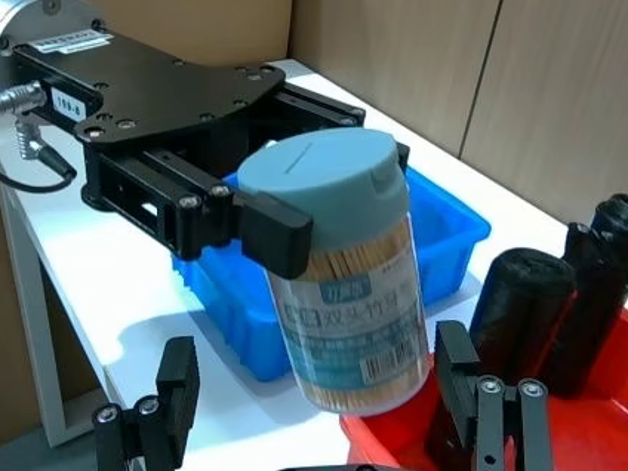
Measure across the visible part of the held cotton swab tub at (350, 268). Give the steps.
True span: about 8.9 cm
Edge pixels: (312, 133), (384, 410)
Apparent span = sqrt((384 - 312)^2 + (410 - 133)^2) = 286 px
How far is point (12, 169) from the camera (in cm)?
64.2
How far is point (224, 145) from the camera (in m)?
0.202
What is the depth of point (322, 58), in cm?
93.9
